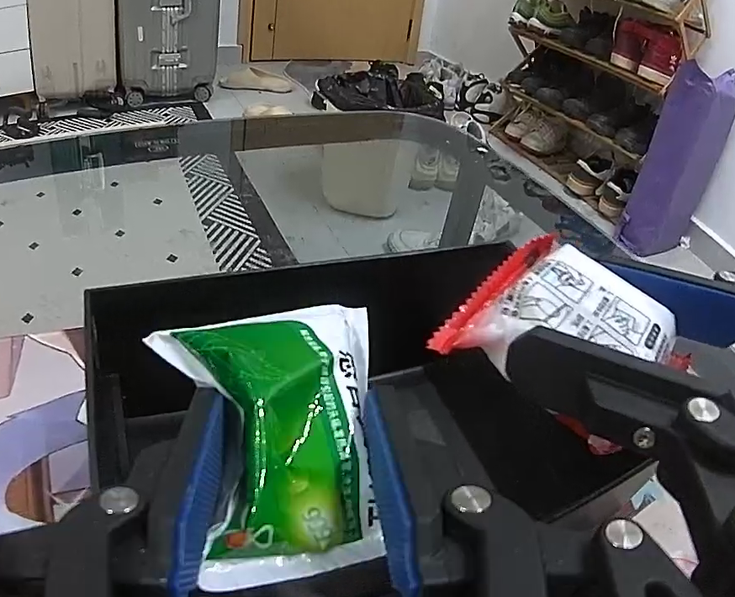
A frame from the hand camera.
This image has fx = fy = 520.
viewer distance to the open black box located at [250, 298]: 0.18 meters
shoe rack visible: Yes
